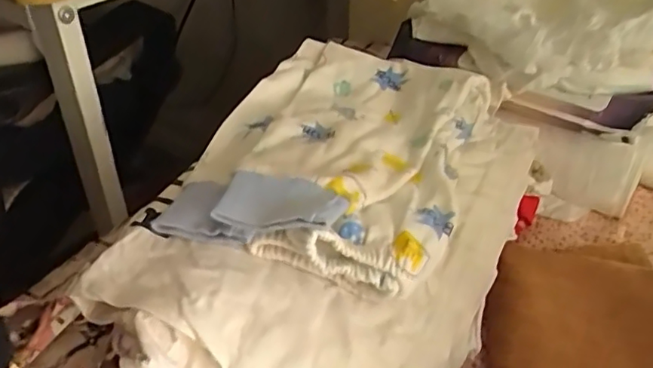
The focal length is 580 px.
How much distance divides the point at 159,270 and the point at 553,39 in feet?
1.172

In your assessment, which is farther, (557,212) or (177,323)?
(557,212)

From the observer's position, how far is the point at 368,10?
0.728 m

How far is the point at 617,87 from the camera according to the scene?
496 mm

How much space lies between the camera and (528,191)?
18.74 inches

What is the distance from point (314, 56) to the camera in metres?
0.472

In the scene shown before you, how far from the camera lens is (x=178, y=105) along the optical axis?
1170mm

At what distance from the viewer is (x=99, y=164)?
557 mm

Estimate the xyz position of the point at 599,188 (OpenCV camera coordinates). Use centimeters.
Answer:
(23.7, 0.4, 50.2)

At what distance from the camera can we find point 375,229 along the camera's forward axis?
330 millimetres

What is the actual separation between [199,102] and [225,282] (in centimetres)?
88.4

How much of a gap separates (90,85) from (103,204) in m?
0.132

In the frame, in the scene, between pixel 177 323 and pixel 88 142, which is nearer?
pixel 177 323

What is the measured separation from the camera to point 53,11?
46.6 cm

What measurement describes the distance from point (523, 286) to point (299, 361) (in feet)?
0.633

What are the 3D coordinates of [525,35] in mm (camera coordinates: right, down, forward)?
(164, -123, 477)

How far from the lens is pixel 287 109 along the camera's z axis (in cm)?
41.3

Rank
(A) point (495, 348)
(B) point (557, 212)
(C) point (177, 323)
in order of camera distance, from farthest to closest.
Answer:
(B) point (557, 212)
(A) point (495, 348)
(C) point (177, 323)

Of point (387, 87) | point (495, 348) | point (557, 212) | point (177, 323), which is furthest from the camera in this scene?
point (557, 212)

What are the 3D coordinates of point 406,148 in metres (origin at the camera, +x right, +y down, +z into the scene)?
(0.056, -0.025, 0.407)

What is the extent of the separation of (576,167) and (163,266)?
0.368m

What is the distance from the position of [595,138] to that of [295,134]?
27.2cm
